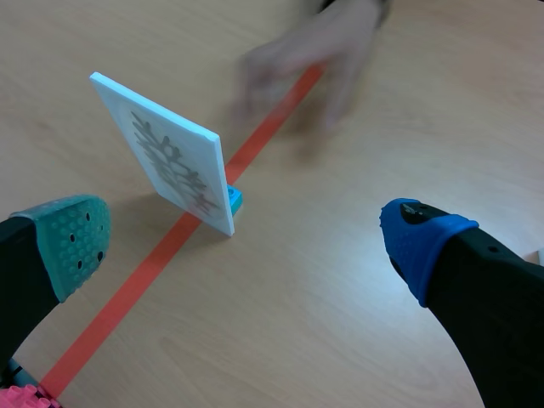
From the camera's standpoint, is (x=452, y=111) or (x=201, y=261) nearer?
(x=201, y=261)

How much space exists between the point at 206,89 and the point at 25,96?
0.218 metres

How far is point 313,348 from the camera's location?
0.915 ft

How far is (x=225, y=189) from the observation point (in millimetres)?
238

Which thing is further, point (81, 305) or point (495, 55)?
point (495, 55)

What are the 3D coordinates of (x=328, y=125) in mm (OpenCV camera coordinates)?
(55, -83, 359)

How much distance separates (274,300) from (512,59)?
1.406 ft

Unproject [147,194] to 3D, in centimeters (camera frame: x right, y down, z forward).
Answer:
(-13.3, -0.8, 34.0)

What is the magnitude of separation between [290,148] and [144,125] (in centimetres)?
18.0

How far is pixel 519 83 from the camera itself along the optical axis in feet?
1.331

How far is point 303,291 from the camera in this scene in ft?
0.982

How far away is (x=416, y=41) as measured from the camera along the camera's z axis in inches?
17.24

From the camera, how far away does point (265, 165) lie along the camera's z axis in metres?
0.355

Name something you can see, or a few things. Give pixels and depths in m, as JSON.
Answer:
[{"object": "card", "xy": [166, 161], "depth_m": 0.247}]

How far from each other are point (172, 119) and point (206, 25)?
32.6 cm

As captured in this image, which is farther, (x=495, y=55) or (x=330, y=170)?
(x=495, y=55)

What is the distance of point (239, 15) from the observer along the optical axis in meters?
0.458

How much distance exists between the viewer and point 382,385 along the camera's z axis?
0.876 feet
